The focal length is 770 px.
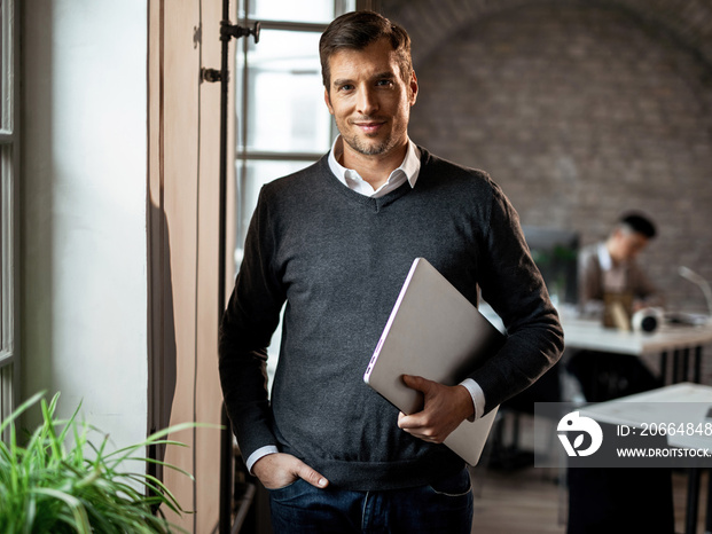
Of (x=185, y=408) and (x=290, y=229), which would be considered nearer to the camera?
(x=290, y=229)

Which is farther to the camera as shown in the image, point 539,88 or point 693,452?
point 539,88

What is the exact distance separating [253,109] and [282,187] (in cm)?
148

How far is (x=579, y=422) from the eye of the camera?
8.06ft

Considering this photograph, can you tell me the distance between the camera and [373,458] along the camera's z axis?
1.41m

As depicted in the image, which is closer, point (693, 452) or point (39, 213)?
point (39, 213)

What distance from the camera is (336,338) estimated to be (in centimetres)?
142

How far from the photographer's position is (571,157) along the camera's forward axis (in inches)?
234

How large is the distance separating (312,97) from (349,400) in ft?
5.35

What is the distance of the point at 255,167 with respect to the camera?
2772 millimetres

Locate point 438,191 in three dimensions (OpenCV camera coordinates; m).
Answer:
(0.16, -0.14, 1.47)

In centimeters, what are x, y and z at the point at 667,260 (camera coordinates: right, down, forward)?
(247, -5, 612)

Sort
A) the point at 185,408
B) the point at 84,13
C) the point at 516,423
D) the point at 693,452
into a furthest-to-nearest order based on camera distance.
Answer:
1. the point at 516,423
2. the point at 693,452
3. the point at 185,408
4. the point at 84,13

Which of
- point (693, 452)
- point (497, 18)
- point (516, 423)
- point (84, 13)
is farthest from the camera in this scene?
point (497, 18)

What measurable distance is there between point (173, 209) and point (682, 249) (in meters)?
5.42

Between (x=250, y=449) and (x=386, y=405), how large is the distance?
295mm

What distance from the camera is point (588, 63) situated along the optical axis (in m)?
5.88

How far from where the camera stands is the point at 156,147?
1429mm

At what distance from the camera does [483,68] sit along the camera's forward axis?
5.75 meters

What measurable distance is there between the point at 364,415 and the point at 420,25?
4.27 meters

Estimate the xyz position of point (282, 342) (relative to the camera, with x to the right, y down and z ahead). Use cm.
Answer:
(-15, 15, 156)

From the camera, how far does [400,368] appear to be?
4.33ft

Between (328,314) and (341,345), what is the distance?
62 millimetres
